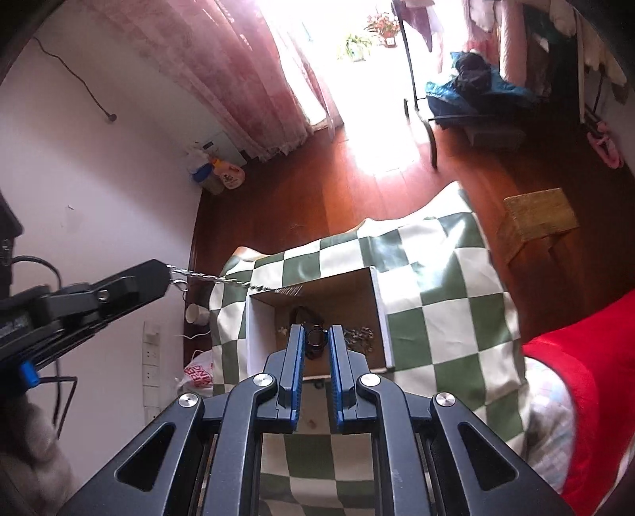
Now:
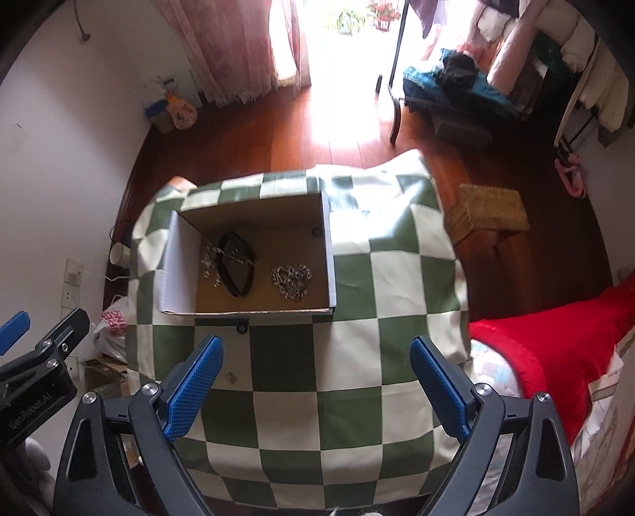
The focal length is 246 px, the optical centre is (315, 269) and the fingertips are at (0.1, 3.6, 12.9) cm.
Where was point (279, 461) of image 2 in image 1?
[352, 490]
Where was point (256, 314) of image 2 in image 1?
[330, 375]
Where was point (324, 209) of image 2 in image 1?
[374, 281]
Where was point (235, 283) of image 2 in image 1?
[309, 349]
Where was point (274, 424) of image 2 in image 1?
[349, 460]
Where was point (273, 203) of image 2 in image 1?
[332, 279]
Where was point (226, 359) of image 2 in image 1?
[306, 409]
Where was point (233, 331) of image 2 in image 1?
[311, 386]
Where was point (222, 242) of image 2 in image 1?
[293, 314]
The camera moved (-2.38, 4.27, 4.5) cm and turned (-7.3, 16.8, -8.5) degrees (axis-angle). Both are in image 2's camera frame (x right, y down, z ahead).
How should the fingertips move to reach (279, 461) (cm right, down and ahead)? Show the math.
Match in image 1: (352, 490)
Lens distortion: too large to triangulate
Depth by eye: about 23.2 cm
Right of the camera: about -4.5 cm
Down from the camera: about 23.6 cm
Offset = (right, down, depth) - fingertips = (-4.5, 23.6, 23.2) - (0.1, 3.6, 12.9) = (-4.6, 20.0, 10.3) cm
If I closed now, would that point be between the fingertips? no
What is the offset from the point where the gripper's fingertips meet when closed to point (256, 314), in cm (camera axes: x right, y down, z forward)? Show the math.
Match in image 1: (330, 375)
Lens distortion: too large to triangulate
Depth by eye: about 22.9 cm
Right of the camera: about -5.7 cm
Down from the camera: about 4.3 cm
Offset = (right, down, depth) - fingertips = (-5.7, 4.3, 22.9) - (0.1, 3.6, 12.9) = (-5.8, 0.7, 10.0) cm
If I closed now, would that point be between the fingertips? no
